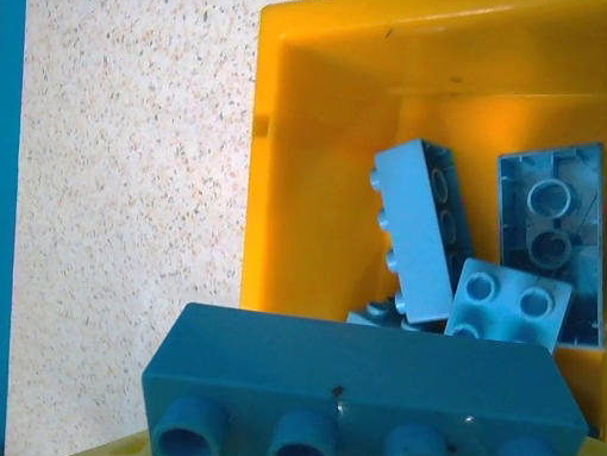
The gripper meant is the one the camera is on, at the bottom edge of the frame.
**Please say if the yellow bin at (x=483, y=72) is on the left or right of the tool.**
Right

**Along the direction of approach, how far does the yellow bin lie ahead of the tips? In cm, please. A rough figure will do.**
About 9 centimeters

**Please tell me the depth of the blue brick at (x=301, y=426) as seen from the camera. In cm, please. A rough figure will do.**
About 7 centimeters

**Vertically, in the tool's frame, how far is it from the tool tip's line to the yellow bin? In cm, please. A rough figure will do.**
Up: 7 centimeters

